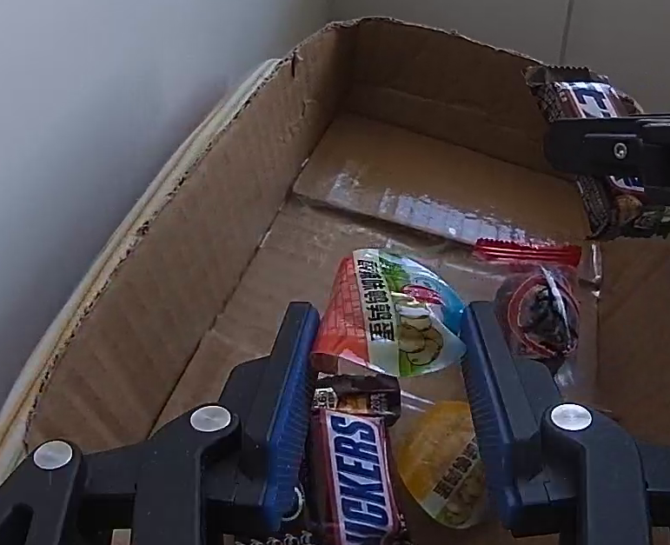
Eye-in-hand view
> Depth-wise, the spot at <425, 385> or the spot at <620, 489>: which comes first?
The spot at <620, 489>.
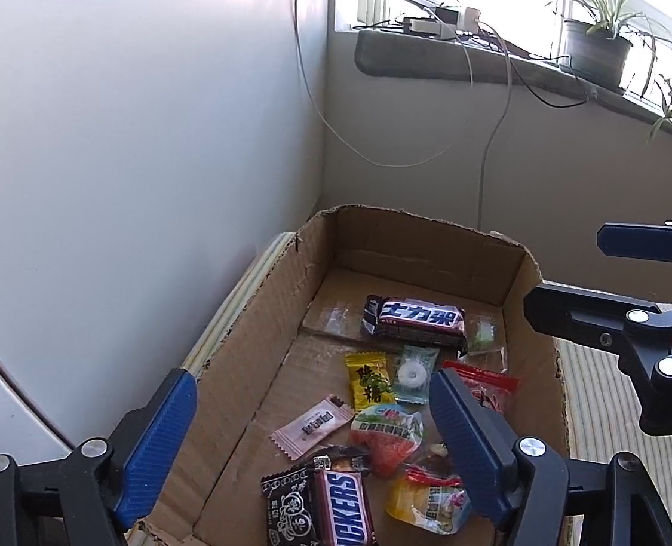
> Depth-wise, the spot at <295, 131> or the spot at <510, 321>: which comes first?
The spot at <510, 321>.
